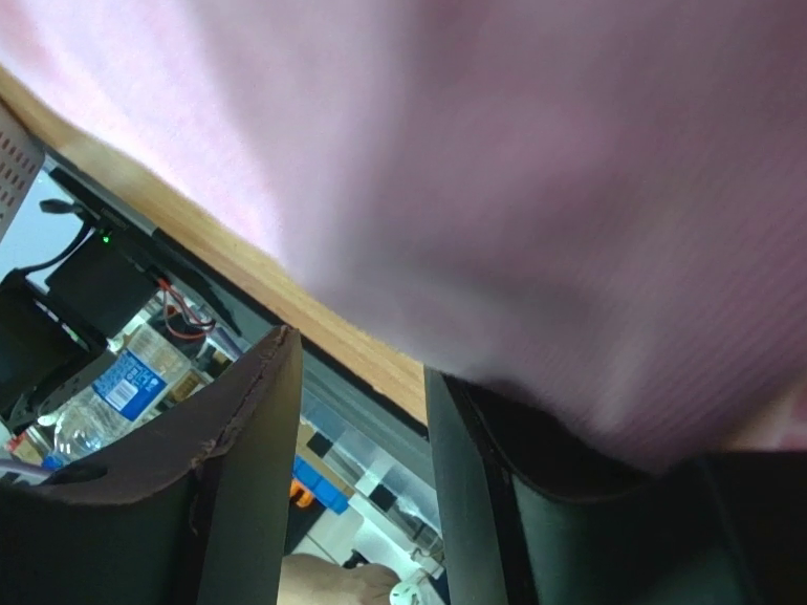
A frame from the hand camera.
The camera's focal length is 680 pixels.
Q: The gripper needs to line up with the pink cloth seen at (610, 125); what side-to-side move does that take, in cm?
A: right: 2.4
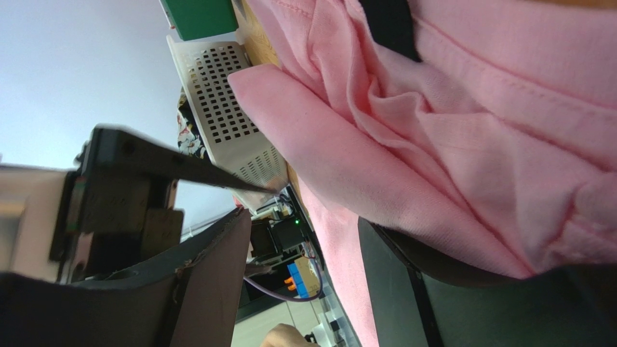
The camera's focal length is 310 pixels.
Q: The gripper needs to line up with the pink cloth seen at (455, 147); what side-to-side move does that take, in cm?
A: right: 4.6
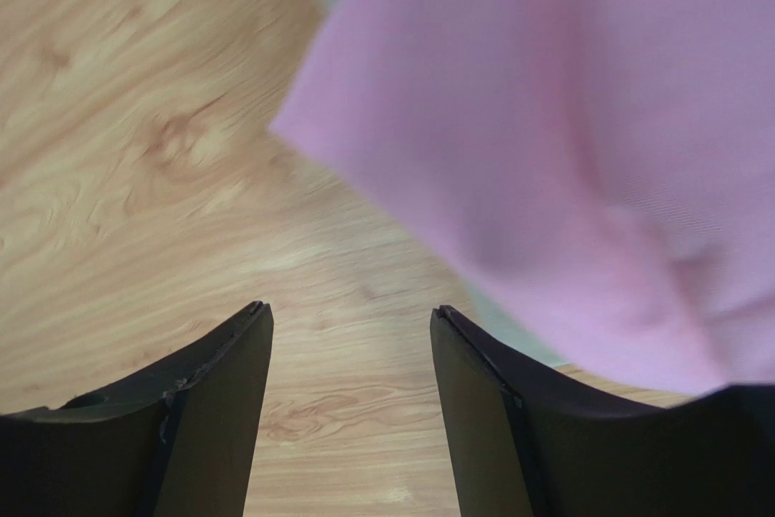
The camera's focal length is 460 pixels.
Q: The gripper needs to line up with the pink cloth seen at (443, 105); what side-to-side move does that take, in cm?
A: right: 3.4
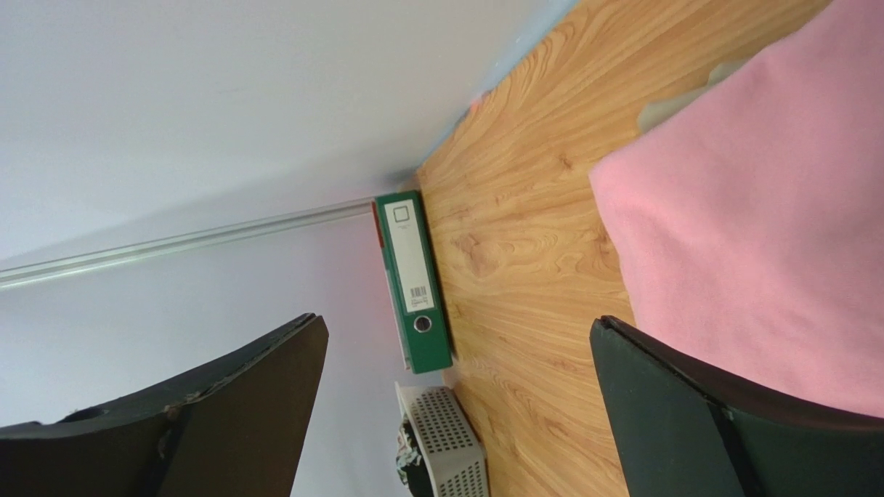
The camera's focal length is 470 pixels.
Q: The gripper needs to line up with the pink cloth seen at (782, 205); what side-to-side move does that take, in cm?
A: right: 12.5
